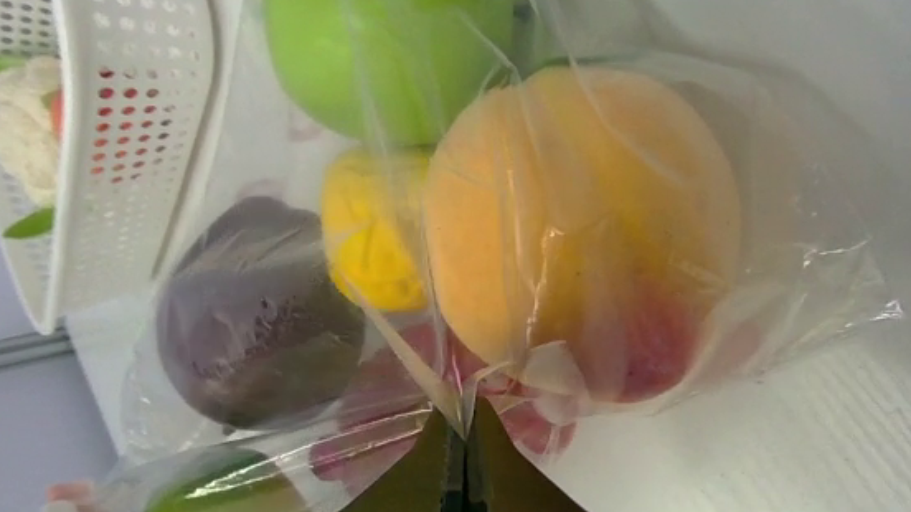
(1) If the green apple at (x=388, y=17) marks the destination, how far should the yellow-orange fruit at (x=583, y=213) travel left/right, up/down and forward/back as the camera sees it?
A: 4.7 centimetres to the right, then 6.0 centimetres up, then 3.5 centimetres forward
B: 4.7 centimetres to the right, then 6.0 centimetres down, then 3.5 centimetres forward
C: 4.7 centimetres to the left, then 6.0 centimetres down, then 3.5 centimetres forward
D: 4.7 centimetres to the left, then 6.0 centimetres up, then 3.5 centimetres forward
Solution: D
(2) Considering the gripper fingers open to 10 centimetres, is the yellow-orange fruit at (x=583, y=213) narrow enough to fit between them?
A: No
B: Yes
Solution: B
